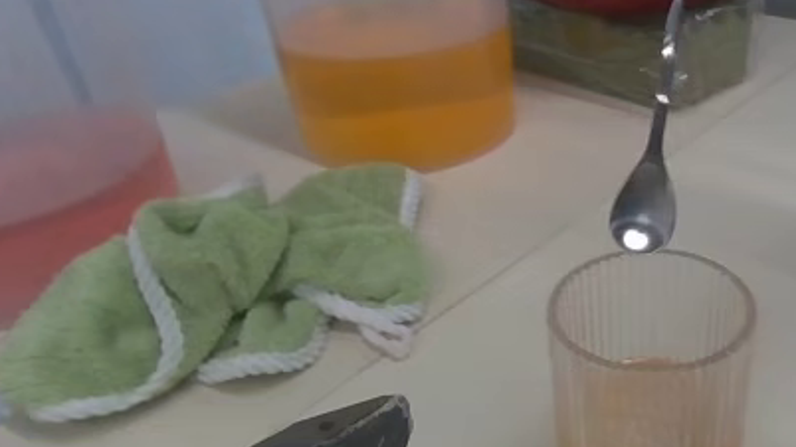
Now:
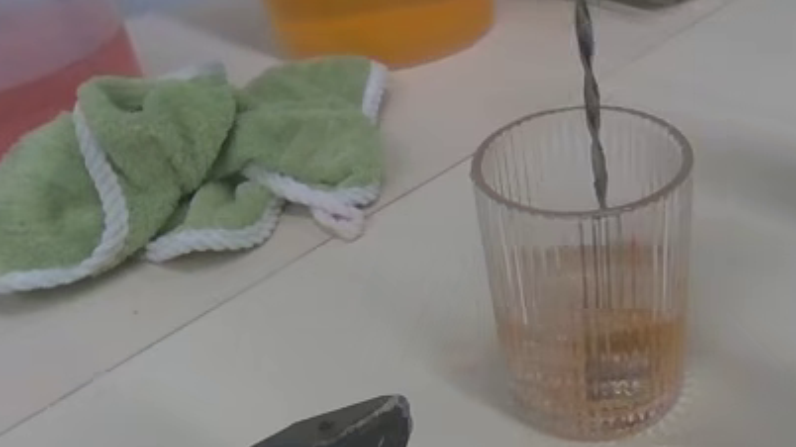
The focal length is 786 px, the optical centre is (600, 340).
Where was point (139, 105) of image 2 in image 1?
[191, 228]
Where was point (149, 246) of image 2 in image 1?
[201, 368]
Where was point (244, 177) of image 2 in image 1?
[293, 295]
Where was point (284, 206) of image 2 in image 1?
[331, 323]
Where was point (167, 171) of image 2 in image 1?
[220, 293]
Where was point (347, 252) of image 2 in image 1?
[398, 371]
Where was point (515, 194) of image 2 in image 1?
[593, 342]
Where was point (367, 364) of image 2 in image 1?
out of view
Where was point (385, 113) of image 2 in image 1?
[421, 221]
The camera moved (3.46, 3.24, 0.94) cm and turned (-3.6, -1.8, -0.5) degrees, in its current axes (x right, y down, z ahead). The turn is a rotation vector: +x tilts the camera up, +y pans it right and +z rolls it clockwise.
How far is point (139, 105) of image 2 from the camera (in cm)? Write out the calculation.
Same point in image 1: (191, 228)
Lens distortion: small
Without the rotation = (191, 228) rotated by (3.6, 1.8, 0.5) degrees = (219, 176)
Parallax in x = 219 - 139 = 80 px
Pixels from centre = 219 - 600 = -381 px
Depth = (focal length * move right - pixels from centre * move ahead) / parallax = (786 * 3.46 - (-381) * 0.94) / 80 = (2719.56 - (-358.14)) / 80 = 3077.7 / 80 = 38.5 cm
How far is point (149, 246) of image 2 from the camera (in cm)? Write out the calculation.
Same point in image 1: (201, 368)
Lens distortion: small
Without the rotation = (201, 368) rotated by (3.6, 1.8, 0.5) degrees = (232, 315)
Parallax in x = 232 - 149 = 83 px
Pixels from centre = 232 - 600 = -368 px
Depth = (focal length * move right - pixels from centre * move ahead) / parallax = (786 * 3.46 - (-368) * 0.94) / 83 = (2719.56 - (-345.92)) / 83 = 3065.48 / 83 = 36.9 cm
